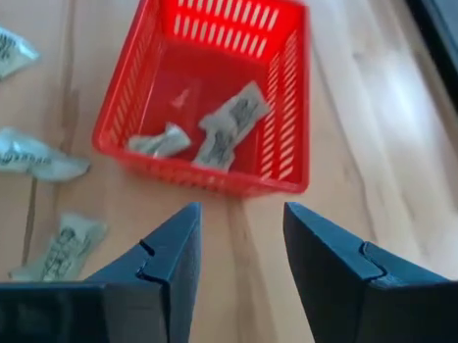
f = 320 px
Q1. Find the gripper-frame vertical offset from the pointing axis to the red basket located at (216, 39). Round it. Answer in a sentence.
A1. The gripper's vertical error to the red basket located at (216, 39), expressed in its own frame, is 6 cm up.

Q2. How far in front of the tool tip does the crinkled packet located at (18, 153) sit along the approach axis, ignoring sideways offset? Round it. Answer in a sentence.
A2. The forward distance from the fingertips along the approach axis to the crinkled packet located at (18, 153) is 9 cm.

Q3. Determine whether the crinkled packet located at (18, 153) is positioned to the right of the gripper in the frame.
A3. no

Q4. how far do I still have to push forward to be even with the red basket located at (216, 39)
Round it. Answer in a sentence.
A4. The axial distance from the jaws to the red basket located at (216, 39) is 18 cm.

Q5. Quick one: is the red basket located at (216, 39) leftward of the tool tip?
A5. yes

